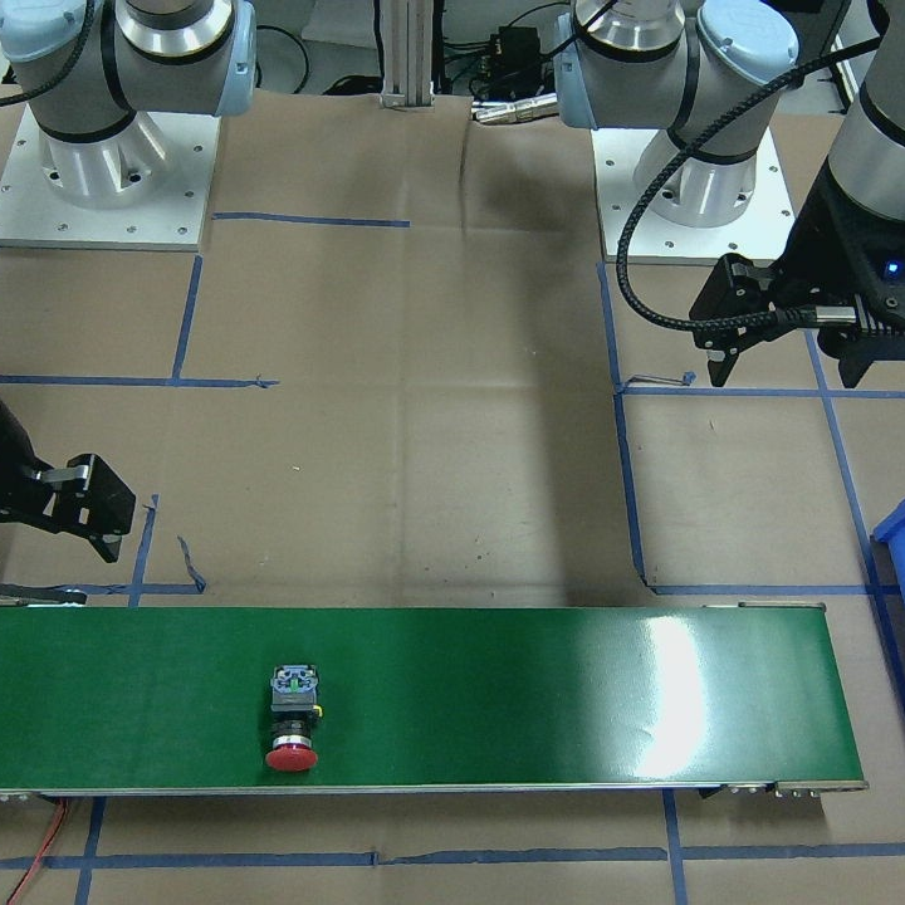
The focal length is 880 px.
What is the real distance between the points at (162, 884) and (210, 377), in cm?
50.7
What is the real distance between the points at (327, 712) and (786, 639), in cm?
40.4
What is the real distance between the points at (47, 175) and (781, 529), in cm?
94.5
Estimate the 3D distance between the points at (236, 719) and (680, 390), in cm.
58.4
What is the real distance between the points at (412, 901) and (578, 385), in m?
0.547
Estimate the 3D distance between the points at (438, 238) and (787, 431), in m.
0.477
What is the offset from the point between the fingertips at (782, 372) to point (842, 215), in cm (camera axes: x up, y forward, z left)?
6.6, -14.9, 2.2
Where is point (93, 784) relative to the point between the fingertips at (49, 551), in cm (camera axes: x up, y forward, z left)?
-19.0, 6.8, -0.2
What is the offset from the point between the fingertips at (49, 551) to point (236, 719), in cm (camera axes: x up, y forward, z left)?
-14.9, 10.2, -10.5
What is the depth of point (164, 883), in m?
0.717
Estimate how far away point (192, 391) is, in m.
0.957
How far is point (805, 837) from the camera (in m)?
0.760
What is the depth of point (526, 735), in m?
0.723
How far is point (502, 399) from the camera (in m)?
0.976
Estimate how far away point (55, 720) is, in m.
0.714
